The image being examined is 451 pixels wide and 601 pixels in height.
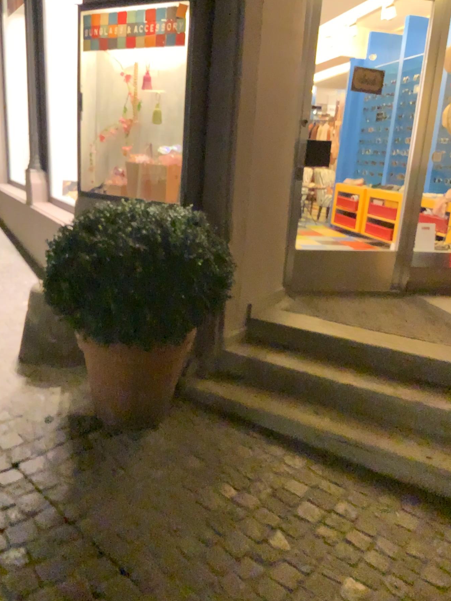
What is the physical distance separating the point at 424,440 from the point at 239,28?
207 cm

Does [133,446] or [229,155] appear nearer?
[133,446]

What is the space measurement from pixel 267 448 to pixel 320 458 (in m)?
0.24

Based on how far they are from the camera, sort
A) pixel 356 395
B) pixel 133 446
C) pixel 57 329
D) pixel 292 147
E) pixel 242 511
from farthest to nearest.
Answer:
pixel 292 147, pixel 57 329, pixel 356 395, pixel 133 446, pixel 242 511

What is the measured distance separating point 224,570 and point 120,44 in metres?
2.41

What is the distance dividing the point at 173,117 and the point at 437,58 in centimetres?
209

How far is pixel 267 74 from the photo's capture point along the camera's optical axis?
111 inches

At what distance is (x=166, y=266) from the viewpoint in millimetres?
2107

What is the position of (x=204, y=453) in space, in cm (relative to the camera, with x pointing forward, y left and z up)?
(237, 9, -67)

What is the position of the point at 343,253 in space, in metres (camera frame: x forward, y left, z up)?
(4.00, -0.87, 0.34)

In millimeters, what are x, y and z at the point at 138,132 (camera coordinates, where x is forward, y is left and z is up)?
(2887, 465, 899)

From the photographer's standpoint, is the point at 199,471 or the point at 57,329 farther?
the point at 57,329

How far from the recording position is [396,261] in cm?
402

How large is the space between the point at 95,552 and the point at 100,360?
2.71ft

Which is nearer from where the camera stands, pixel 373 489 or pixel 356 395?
pixel 373 489

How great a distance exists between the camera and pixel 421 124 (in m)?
3.83

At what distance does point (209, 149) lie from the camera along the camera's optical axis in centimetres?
265

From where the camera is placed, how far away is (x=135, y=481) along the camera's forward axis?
2.15 m

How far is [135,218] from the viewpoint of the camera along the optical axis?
2.26 meters

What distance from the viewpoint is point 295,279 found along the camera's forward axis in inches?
152

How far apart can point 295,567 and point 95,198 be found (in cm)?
210

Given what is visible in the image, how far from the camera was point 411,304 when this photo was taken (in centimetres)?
375

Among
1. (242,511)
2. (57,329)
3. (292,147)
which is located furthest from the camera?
(292,147)
